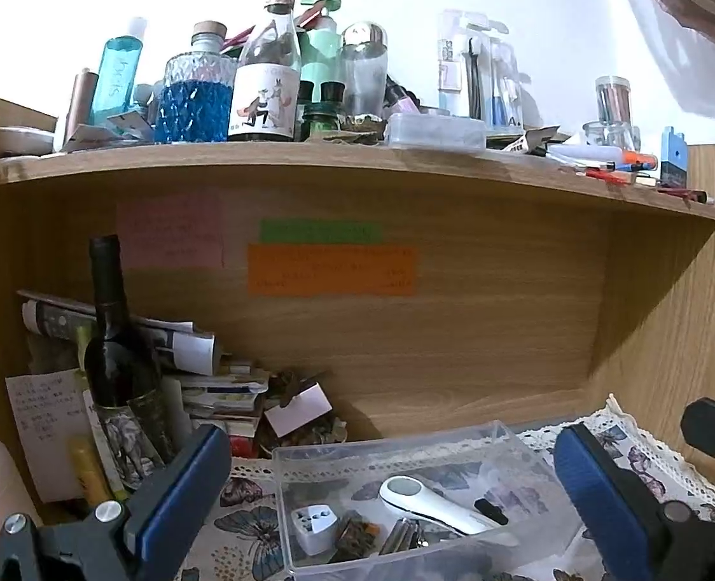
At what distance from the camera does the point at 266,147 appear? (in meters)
0.232 m
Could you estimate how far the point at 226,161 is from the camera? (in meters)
0.231 m
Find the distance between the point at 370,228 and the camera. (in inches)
18.5 in
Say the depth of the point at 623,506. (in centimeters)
5.9 cm
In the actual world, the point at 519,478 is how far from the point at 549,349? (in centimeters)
24.9 cm
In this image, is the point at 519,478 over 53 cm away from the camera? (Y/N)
N
